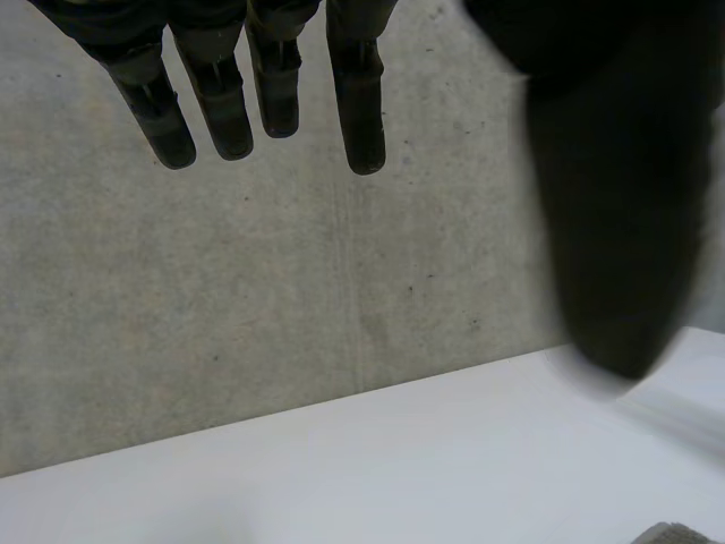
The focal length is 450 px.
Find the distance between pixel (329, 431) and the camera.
60.1 centimetres

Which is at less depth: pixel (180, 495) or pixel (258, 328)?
pixel (180, 495)

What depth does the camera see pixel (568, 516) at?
43.5 centimetres

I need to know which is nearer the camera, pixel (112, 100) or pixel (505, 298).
pixel (112, 100)

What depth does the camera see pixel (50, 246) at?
54.9 centimetres

